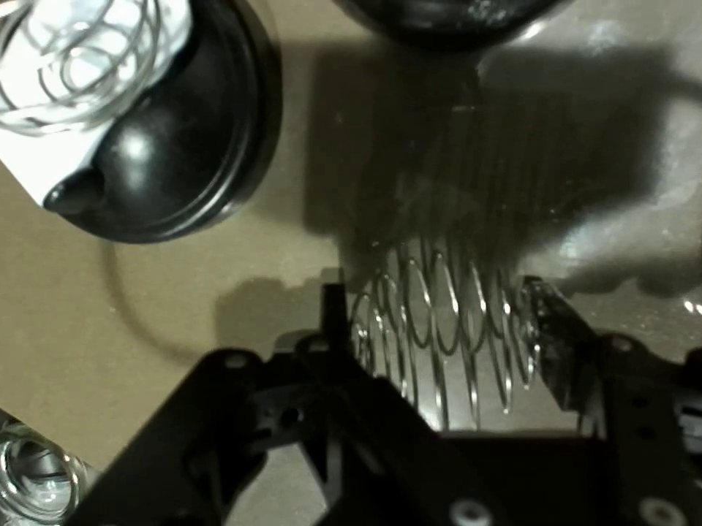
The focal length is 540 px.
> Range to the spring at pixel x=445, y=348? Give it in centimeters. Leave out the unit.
18.4
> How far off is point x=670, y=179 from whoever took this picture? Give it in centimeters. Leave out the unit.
16.0
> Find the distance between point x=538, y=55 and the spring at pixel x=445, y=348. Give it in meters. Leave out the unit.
0.097
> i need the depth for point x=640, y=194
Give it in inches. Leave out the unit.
6.4
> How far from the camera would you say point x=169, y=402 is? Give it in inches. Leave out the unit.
4.0
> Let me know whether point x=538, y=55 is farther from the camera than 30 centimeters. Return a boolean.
False
